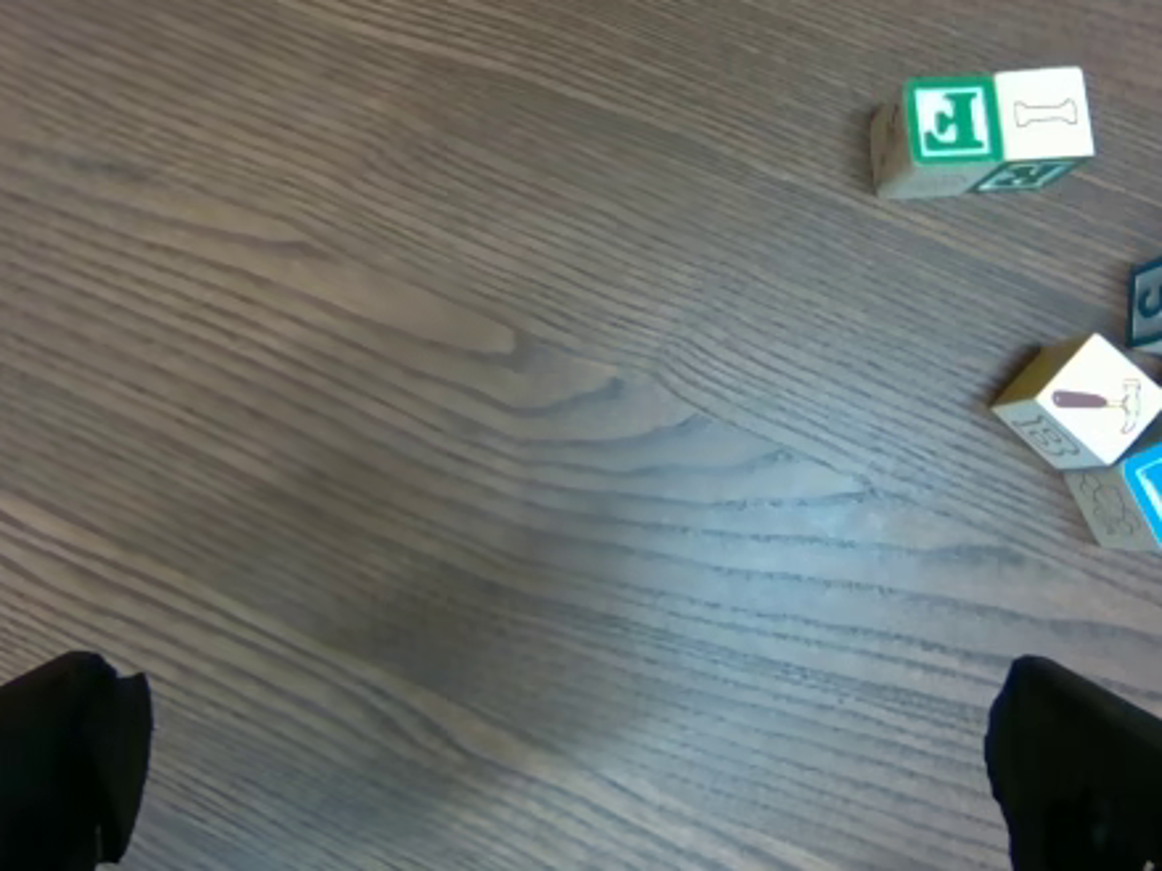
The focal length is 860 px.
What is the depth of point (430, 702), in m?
0.284
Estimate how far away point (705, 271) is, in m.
0.302
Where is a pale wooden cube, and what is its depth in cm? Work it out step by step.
Position in the image: (1081, 401)
Edge pixels: (1039, 449), (1121, 356)
Apparent span = √((1121 − 1039)² + (449 − 356)²) = 124 px
True span ≈ 3.8 cm
Depth = focal length × true span / apparent span = 860 × 3.8 / 124 = 26.4 cm
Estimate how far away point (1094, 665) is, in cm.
28.3
